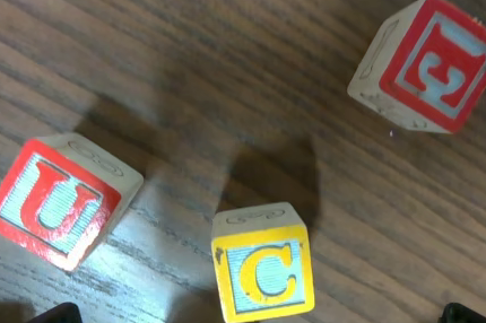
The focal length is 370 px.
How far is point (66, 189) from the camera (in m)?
0.10
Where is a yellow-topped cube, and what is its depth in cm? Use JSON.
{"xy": [260, 241], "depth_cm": 11.1}
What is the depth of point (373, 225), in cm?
14.6
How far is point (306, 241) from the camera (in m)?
0.11
